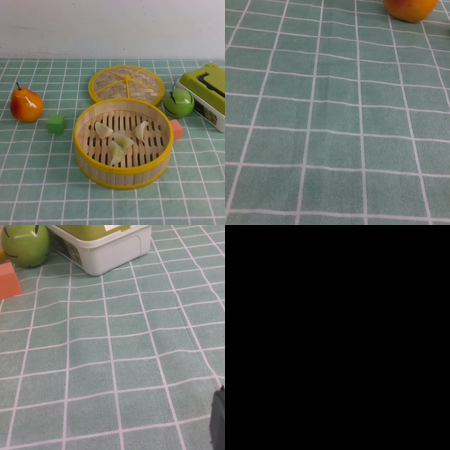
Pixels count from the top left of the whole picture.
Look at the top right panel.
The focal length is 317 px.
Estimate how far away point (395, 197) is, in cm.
25.0
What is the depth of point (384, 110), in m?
0.324
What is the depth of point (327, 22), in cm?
43.9
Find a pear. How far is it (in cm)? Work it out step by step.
Pixel: (410, 2)
Edges: (384, 5), (436, 5)
Size in pixels = 436 - 384 = 52 px
Physical size ≈ 7.3 cm
Depth = focal length · physical size / size in pixels = 317 · 7.3 / 52 = 44.5 cm
